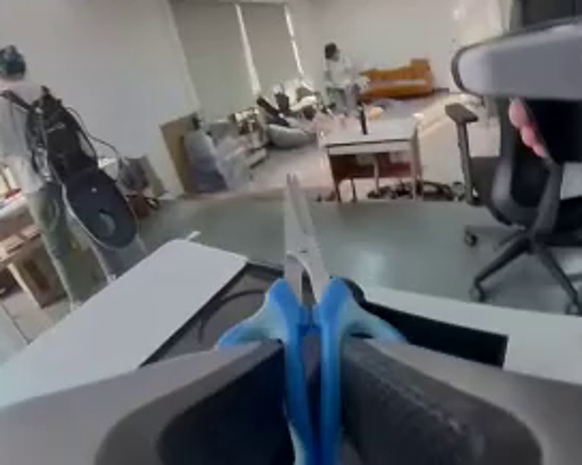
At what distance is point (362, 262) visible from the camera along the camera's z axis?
1807 millimetres

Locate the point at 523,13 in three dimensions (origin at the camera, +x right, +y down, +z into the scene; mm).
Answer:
(627, -572, 619)

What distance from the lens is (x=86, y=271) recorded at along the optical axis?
192.8 cm

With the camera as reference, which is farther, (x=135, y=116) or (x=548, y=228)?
(x=135, y=116)

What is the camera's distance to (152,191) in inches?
131.66

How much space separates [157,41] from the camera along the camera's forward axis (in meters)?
3.31

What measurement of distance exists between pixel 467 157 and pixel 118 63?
11.528ft

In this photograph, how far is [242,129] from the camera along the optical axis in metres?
4.91

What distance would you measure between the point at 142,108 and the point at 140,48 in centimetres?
70.5

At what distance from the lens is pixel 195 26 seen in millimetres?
3856

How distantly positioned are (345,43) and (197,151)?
13.296 ft

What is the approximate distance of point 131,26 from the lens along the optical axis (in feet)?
9.81

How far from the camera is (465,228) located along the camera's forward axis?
1739 millimetres

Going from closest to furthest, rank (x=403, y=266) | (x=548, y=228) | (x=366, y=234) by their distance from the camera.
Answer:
1. (x=548, y=228)
2. (x=403, y=266)
3. (x=366, y=234)

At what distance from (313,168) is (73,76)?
2.86 m

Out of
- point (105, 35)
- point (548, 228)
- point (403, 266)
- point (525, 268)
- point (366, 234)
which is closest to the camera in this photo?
point (548, 228)

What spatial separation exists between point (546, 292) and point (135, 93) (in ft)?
12.98

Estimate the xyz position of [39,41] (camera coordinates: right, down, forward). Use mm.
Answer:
(-2367, -1655, 2250)

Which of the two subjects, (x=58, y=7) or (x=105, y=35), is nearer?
(x=58, y=7)

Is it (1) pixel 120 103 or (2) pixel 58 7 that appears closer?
(2) pixel 58 7

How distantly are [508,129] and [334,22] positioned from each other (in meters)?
6.08

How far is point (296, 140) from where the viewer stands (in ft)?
16.61

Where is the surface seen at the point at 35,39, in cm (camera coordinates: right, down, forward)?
(-238.8, -165.8, 220.9)
